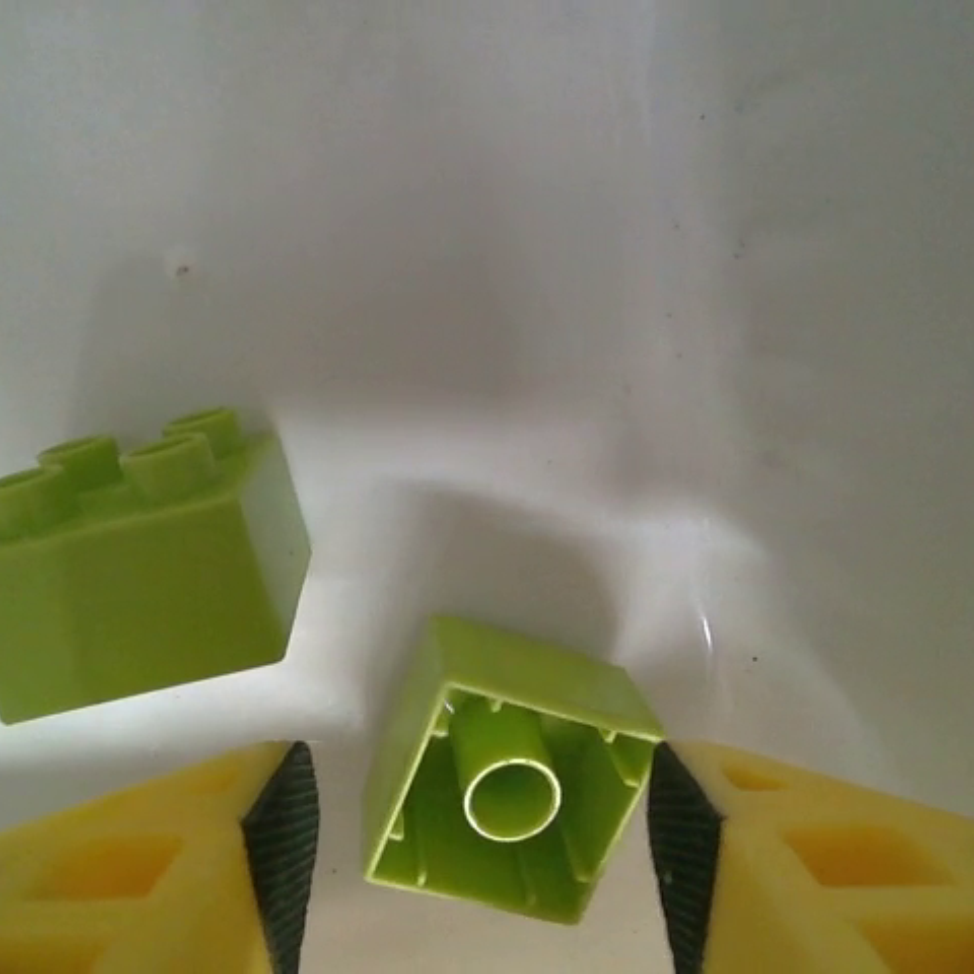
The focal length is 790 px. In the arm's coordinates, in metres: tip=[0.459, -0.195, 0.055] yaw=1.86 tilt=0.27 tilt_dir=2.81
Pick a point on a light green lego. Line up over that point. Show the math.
Light green lego: at (512, 759)
Where the gripper would land: (471, 737)
Error right in the image ≈ 0.005 m
Error up in the image ≈ -0.001 m
Image right, in the arm's axes = (cos(yaw), sin(yaw)) = (cos(1.86), sin(1.86)) = (-0.285, 0.958)
Image up, in the arm's axes = (-sin(yaw), cos(yaw)) = (-0.958, -0.285)
Move = error right * image right + error up * image up = 0.005 * (-0.285, 0.958) + (-0.001) * (-0.958, -0.285) = (0.000, 0.005) m
Goal = tip + move = (0.459, -0.195) + (0.000, 0.005) = (0.459, -0.190) m
Distance to move = sqrt(0.000^2 + 0.005^2) = 0.005 m
Lined up to begin with (within 0.02 m)? 0.005 < 0.02, so yes
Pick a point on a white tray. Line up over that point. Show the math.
White tray: at (662, 244)
Where the gripper would land: (471, 737)
Error right in the image ≈ 0.029 m
Error up in the image ≈ 0.062 m
Image right, in the arm's axes = (cos(yaw), sin(yaw)) = (cos(1.86), sin(1.86)) = (-0.285, 0.958)
Image up, in the arm's axes = (-sin(yaw), cos(yaw)) = (-0.958, -0.285)
Move = error right * image right + error up * image up = 0.029 * (-0.285, 0.958) + 0.062 * (-0.958, -0.285) = (-0.068, 0.010) m
Goal = tip + move = (0.459, -0.195) + (-0.068, 0.010) = (0.391, -0.185) m
Distance to move = sqrt((-0.068)^2 + 0.010^2) = 0.069 m
Lined up to begin with (within 0.02 m)? 0.069 >= 0.02, so no
